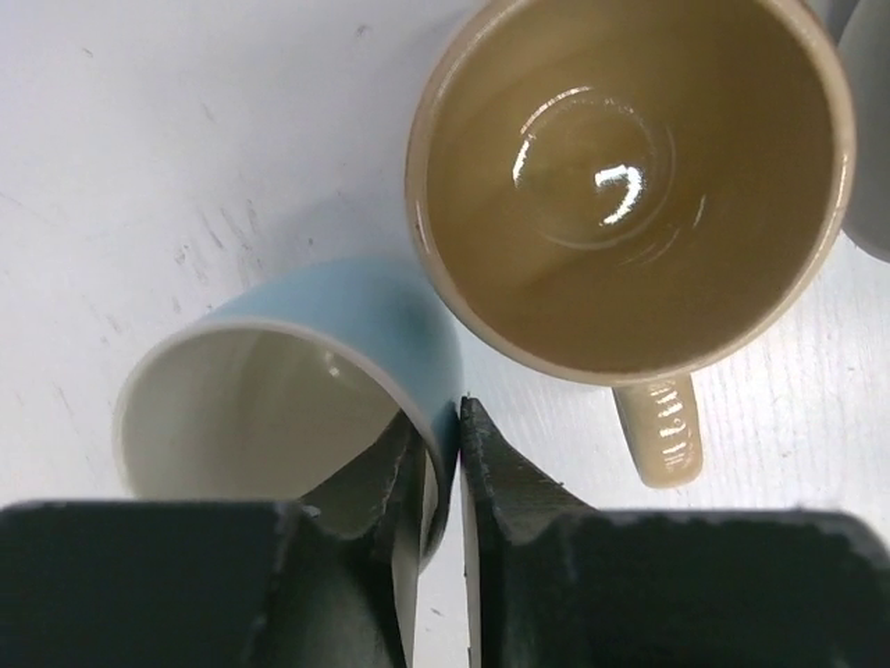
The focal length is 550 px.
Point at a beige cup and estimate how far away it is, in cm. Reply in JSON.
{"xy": [629, 180], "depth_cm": 17.8}
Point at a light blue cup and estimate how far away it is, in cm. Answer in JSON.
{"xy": [267, 395], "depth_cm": 17.2}
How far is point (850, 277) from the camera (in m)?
0.184
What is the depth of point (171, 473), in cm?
13.9
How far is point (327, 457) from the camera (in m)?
0.178
